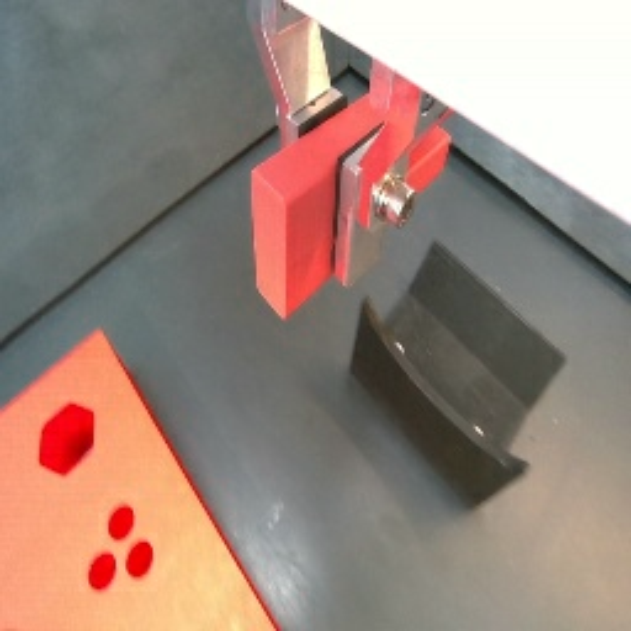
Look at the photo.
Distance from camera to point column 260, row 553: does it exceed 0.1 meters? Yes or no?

Yes

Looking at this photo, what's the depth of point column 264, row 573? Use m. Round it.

About 0.26 meters

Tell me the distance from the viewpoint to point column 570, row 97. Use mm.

About 61 millimeters

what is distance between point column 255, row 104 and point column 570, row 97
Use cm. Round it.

About 39 centimeters

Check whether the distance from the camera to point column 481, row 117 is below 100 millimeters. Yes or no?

Yes

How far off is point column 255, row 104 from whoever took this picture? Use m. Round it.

About 0.41 meters

